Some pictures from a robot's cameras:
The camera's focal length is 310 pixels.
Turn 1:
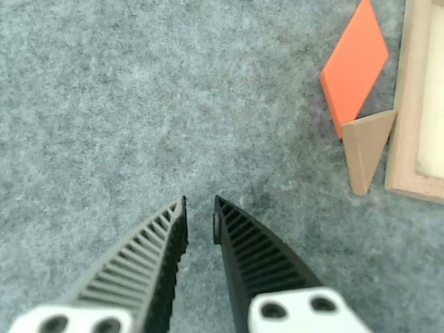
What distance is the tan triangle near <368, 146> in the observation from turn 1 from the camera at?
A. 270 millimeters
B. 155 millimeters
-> B
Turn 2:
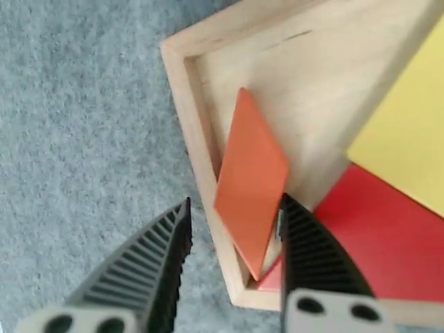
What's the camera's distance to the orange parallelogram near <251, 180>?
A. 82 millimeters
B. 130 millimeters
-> B
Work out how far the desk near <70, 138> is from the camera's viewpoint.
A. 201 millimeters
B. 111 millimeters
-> A
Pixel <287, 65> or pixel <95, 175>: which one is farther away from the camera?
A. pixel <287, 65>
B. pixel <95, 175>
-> B
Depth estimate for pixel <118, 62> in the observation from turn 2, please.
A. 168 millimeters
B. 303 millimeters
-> A
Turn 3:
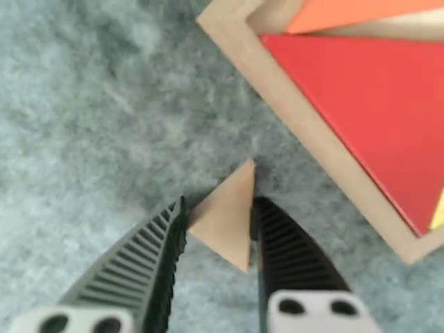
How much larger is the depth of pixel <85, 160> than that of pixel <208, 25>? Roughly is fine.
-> 23 millimeters
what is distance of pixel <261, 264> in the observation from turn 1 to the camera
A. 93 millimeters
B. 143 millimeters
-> A
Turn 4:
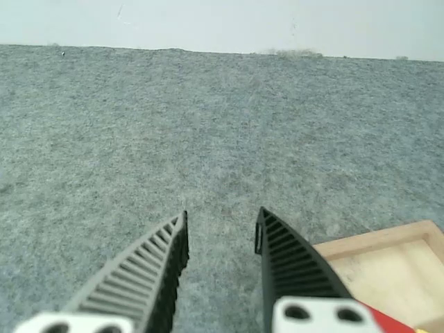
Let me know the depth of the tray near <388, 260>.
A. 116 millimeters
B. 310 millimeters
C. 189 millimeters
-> C
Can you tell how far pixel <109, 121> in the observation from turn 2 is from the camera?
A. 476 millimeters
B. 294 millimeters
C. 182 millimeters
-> C
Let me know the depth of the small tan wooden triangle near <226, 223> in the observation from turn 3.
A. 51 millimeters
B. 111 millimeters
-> B
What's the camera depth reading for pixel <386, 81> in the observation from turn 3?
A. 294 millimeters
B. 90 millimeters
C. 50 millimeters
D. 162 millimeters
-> B
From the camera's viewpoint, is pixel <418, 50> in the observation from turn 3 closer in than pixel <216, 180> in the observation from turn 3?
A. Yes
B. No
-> A
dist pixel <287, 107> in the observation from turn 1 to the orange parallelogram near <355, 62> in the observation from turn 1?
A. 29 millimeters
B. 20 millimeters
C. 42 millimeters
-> C
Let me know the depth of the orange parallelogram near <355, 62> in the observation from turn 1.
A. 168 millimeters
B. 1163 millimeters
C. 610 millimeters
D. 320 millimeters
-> A
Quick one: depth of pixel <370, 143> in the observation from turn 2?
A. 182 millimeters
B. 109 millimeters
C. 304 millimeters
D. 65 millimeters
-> B
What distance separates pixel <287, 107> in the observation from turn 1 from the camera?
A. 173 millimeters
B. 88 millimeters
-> A
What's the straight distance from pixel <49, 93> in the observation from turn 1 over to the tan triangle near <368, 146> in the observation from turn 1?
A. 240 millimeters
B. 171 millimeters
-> B
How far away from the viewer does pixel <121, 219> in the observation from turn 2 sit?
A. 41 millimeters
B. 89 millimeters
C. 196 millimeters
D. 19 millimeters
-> C
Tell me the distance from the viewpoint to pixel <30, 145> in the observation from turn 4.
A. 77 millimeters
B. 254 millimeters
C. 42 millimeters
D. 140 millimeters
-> B
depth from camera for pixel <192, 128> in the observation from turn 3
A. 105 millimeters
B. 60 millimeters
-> A
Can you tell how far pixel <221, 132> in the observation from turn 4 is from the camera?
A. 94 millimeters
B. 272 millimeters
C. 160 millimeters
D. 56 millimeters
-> B
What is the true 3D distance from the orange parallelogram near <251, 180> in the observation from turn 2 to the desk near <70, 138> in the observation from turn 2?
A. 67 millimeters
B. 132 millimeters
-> B
